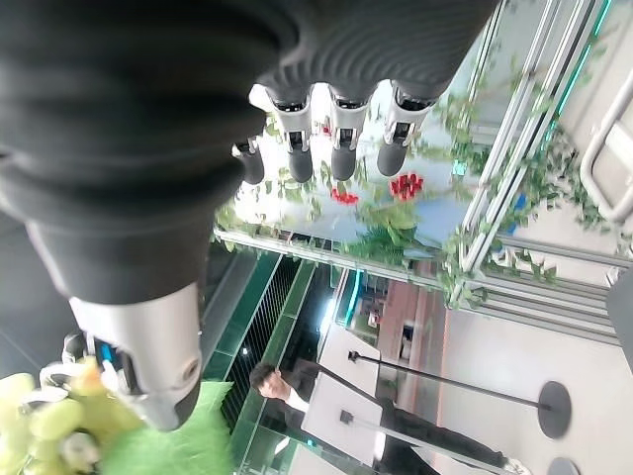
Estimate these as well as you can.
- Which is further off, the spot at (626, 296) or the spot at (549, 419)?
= spot at (549, 419)
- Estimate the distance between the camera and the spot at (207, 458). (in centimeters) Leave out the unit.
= 19.4
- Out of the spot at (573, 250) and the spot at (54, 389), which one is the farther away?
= spot at (573, 250)
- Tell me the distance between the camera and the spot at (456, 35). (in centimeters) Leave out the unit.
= 7.4
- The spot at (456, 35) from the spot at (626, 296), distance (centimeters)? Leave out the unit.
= 83.1
